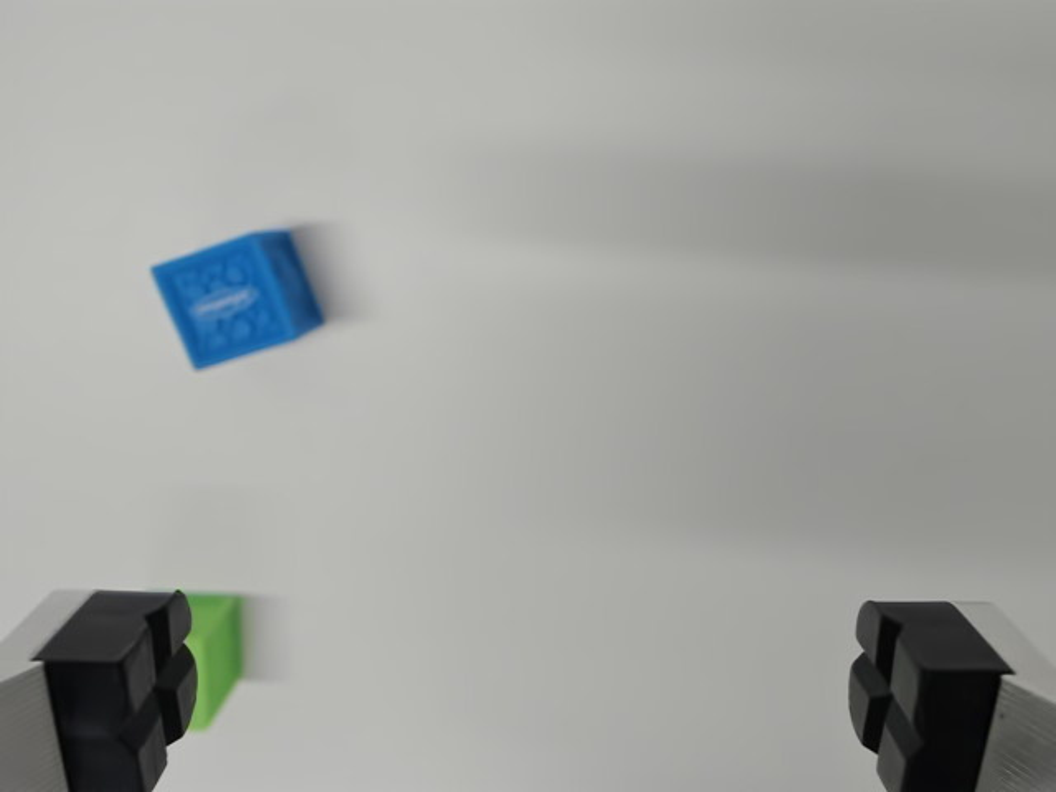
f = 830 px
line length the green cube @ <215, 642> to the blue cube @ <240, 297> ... 8 inches
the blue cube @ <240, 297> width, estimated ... 3 inches
